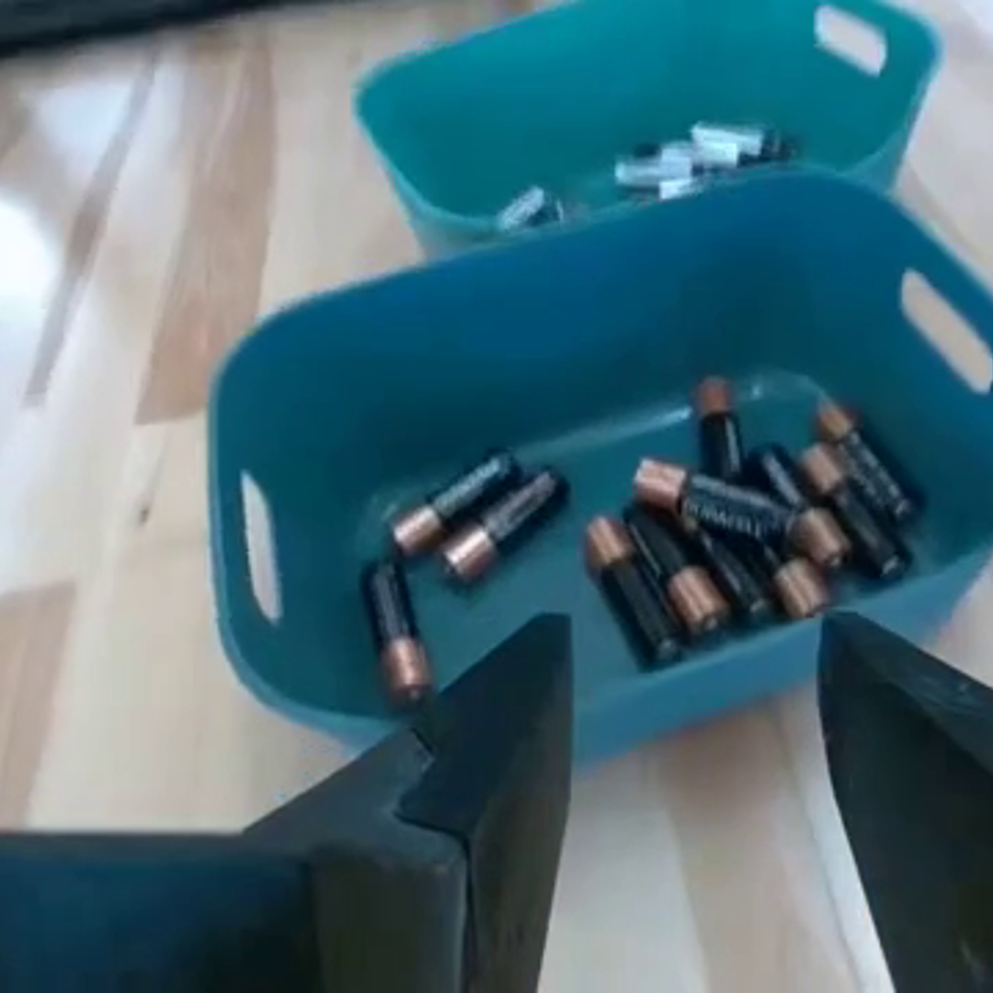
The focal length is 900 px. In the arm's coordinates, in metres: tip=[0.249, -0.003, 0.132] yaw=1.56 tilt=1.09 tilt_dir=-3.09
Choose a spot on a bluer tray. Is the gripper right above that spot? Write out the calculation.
Bluer tray: pixel (536, 304)
Going straight down, the gripper lands at: (716, 967)
Error right in the picture ≈ -0.042 m
Error up in the picture ≈ 0.180 m
Picture right, in the arm's axes = (cos(yaw), sin(yaw)) = (cos(1.56), sin(1.56)) = (0.011, 1.000)
Picture up, in the arm's axes = (-sin(yaw), cos(yaw)) = (-1.000, 0.011)
Move = error right * picture right + error up * picture up = -0.042 * (0.011, 1.000) + 0.180 * (-1.000, 0.011) = (-0.180, -0.040) m
New position = tip + move = (0.249, -0.003) + (-0.180, -0.040) = (0.069, -0.043) m
Length of the move = sqrt((-0.180)^2 + (-0.040)^2) = 0.184 m
Lined up (within 0.02 m)? 0.184 >= 0.02, so no
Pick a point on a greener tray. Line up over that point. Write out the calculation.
Greener tray: pixel (536, 100)
Going straight down, the gripper lands at: (716, 967)
Error right in the picture ≈ -0.054 m
Error up in the picture ≈ 0.352 m
Picture right, in the arm's axes = (cos(yaw), sin(yaw)) = (cos(1.56), sin(1.56)) = (0.011, 1.000)
Picture up, in the arm's axes = (-sin(yaw), cos(yaw)) = (-1.000, 0.011)
Move = error right * picture right + error up * picture up = -0.054 * (0.011, 1.000) + 0.352 * (-1.000, 0.011) = (-0.353, -0.050) m
New position = tip + move = (0.249, -0.003) + (-0.353, -0.050) = (-0.104, -0.053) m
Length of the move = sqrt((-0.353)^2 + (-0.050)^2) = 0.357 m
Lined up to begin with (within 0.02 m)? 0.357 >= 0.02, so no
